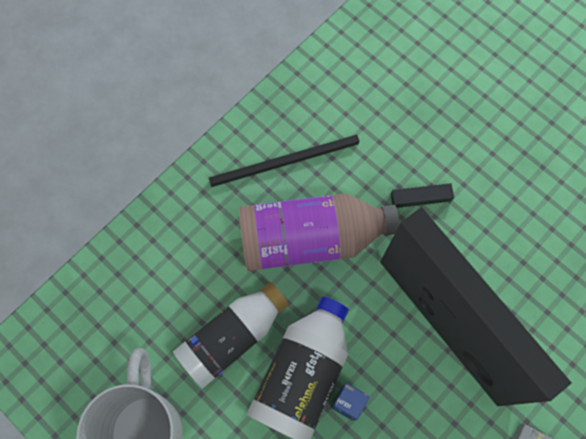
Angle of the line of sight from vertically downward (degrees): 17°
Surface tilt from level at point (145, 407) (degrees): 0°
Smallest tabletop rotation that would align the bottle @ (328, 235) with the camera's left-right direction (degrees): 8°
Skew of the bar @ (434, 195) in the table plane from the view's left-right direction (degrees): 7°
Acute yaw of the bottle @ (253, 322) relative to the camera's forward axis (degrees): 50°
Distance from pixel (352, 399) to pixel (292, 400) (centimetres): 5.3 cm
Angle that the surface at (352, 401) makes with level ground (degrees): 0°
